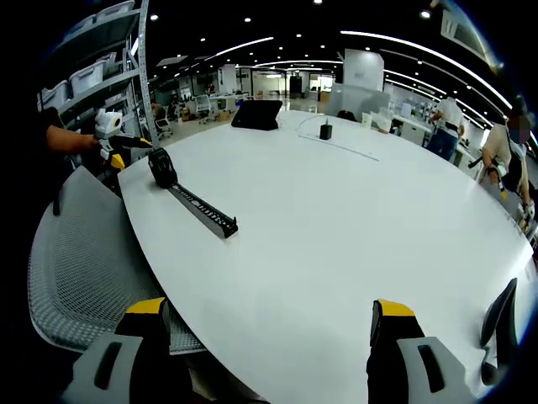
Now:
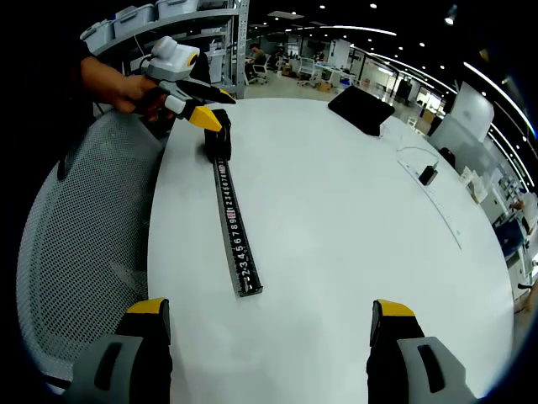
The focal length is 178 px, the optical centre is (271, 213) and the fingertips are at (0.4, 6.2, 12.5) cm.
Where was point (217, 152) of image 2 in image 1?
[167, 180]
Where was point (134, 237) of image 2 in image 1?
[129, 250]
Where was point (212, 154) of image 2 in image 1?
[163, 183]
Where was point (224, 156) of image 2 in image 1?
[174, 181]
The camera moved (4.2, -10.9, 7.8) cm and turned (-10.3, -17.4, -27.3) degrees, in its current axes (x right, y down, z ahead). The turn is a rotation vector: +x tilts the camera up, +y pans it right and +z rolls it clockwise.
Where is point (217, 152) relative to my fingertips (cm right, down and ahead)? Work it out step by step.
Match in image 1: (167, 180)
Lens distortion: too large to triangulate
Depth by eye ≈ 28.9 cm
Right of the camera ≈ -9.4 cm
Down from the camera ≈ -10.6 cm
Offset = (right, down, depth) - fingertips = (-9.4, -10.6, 28.9) - (0.4, 6.2, 12.5) = (-9.8, -16.8, 16.4) cm
Would closing now pinch that exact spot? no
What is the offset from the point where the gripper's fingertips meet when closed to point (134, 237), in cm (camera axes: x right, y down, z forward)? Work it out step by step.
Match in image 1: (129, 250)
Lens distortion: too large to triangulate
Depth by eye ≈ 20.4 cm
Right of the camera ≈ -20.0 cm
Down from the camera ≈ 3.6 cm
Offset = (right, down, depth) - fingertips = (-20.0, 3.6, 20.4) - (0.4, 6.2, 12.5) = (-20.4, -2.6, 7.9) cm
Would closing now pinch that exact spot? no
